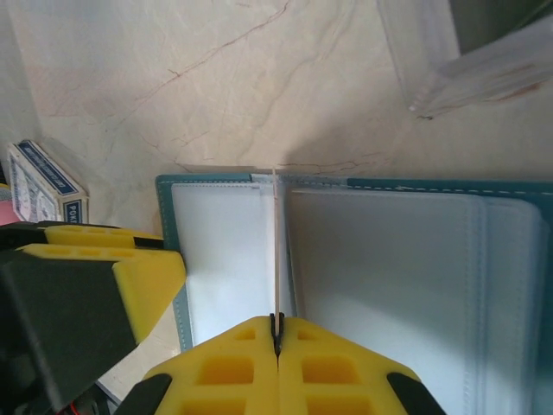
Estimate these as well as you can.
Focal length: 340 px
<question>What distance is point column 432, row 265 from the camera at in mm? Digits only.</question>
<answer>96</answer>
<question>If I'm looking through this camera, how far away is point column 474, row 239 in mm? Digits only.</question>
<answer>87</answer>
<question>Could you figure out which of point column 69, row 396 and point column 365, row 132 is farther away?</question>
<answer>point column 69, row 396</answer>
